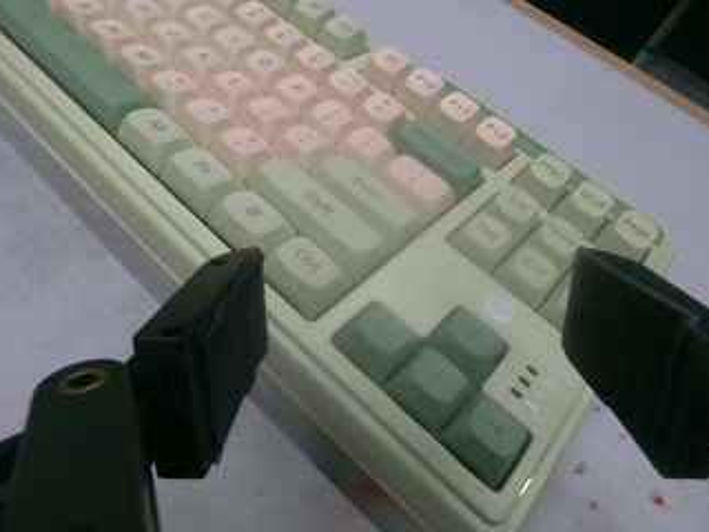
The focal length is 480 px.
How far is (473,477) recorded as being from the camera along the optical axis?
11.7 cm

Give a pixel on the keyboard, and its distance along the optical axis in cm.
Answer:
(331, 189), 16.3 cm

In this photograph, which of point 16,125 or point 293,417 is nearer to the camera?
point 293,417

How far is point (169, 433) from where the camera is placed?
6.9cm

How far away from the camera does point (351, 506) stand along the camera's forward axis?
0.421 ft

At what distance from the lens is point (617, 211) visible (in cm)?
19.2

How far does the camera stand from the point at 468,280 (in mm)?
155

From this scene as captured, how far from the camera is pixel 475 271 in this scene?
0.518ft

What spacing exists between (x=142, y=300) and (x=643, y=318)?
0.135 metres

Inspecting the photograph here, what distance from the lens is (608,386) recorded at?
83 millimetres

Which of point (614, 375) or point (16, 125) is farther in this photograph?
point (16, 125)

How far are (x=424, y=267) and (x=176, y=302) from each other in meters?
0.094

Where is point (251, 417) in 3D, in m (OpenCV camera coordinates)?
(-0.029, 0.043, 0.137)

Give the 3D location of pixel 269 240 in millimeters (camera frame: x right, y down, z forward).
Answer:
(-25, -8, 143)

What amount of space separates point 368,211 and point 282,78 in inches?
3.00

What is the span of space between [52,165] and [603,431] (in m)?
0.215

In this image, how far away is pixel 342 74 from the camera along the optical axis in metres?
0.196

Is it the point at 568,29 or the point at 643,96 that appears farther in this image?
the point at 568,29
